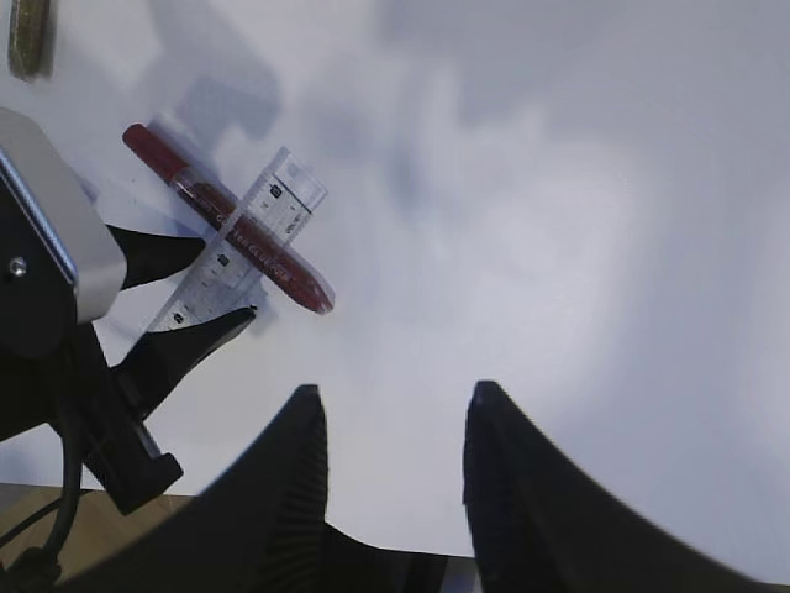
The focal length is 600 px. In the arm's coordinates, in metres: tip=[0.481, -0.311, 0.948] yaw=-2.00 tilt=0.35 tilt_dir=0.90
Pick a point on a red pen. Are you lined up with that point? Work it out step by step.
Red pen: pixel (275, 260)
Where the gripper would land: (506, 219)
Error right in the image ≈ -0.106 m
Error up in the image ≈ -0.026 m
Image right, in the arm's axes = (cos(yaw), sin(yaw)) = (cos(-2.00), sin(-2.00)) = (-0.416, -0.909)
Image up, in the arm's axes = (-sin(yaw), cos(yaw)) = (0.909, -0.416)
Move = error right × image right + error up × image up = -0.106 × (-0.416, -0.909) + (-0.026) × (0.909, -0.416) = (0.020, 0.107) m
New position = tip + move = (0.481, -0.311) + (0.020, 0.107) = (0.501, -0.204) m
Length of the move = √(0.020² + 0.107²) = 0.109 m
Lined up (within 0.02 m)? 0.109 ≥ 0.02, so no
